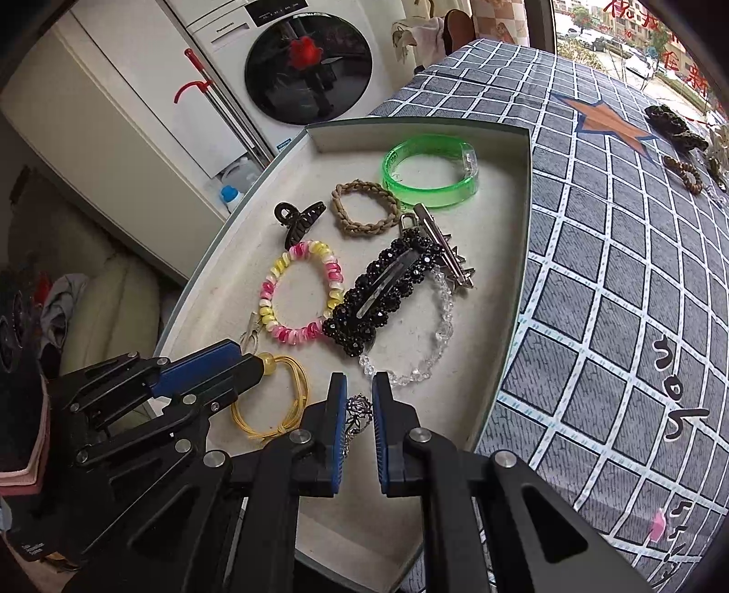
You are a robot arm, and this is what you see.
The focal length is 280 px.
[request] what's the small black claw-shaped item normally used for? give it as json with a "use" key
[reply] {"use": "holding hair in place"}
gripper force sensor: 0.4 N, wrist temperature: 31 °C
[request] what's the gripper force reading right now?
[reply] the gripper force sensor reads 0.4 N.
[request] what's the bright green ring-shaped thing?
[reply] a plastic bracelet
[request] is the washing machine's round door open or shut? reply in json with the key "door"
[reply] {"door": "shut"}
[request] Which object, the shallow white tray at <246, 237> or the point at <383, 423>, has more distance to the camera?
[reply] The shallow white tray at <246, 237> is the farther one.
